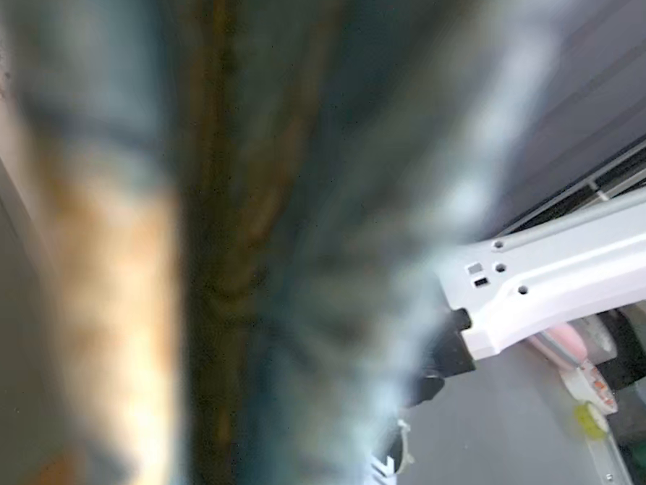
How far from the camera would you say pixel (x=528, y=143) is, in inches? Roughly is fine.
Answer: About 27 inches
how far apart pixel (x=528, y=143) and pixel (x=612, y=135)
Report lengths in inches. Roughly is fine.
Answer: About 3 inches
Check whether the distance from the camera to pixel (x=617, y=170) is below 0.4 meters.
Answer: No
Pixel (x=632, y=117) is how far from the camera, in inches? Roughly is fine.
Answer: About 26 inches
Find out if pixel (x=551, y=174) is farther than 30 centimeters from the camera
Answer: Yes
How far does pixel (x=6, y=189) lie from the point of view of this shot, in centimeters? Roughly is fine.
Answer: About 26 centimeters
